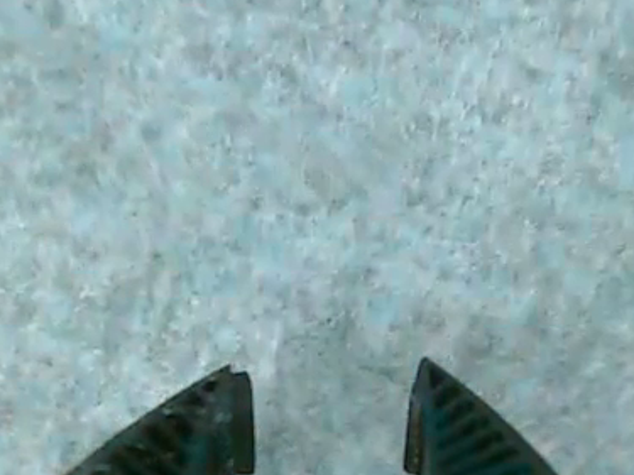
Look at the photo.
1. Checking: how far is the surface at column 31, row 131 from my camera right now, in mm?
Close to 134 millimetres.
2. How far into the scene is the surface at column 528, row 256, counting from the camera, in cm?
It's 14.9 centimetres away.
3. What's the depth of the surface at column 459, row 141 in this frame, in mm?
146 millimetres from the camera.
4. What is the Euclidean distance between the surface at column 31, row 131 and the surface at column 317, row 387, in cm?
I get 6.9 centimetres.
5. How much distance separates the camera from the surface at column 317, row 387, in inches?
5.7 inches from the camera.
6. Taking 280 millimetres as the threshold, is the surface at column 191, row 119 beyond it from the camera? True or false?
false
